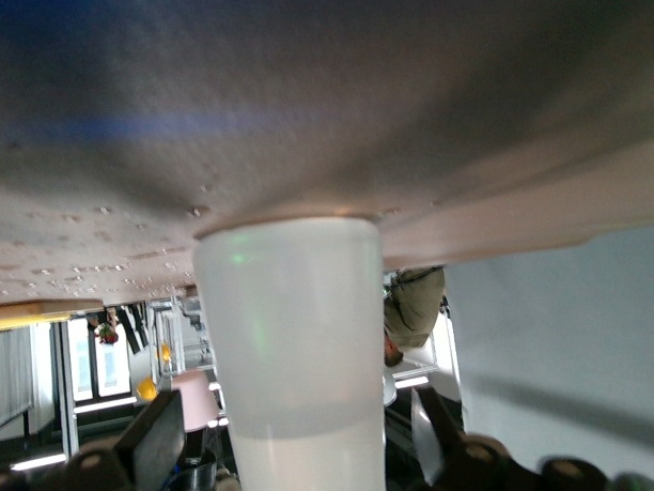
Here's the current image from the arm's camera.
Measured in 3D, the distance from pixel (298, 223) to pixel (489, 212) is 9.2 centimetres.
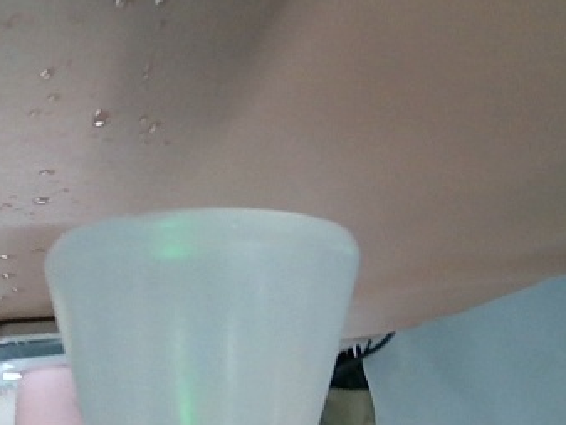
Measured in 3D, the distance from pixel (167, 36) to pixel (353, 66) is 8.1 centimetres.
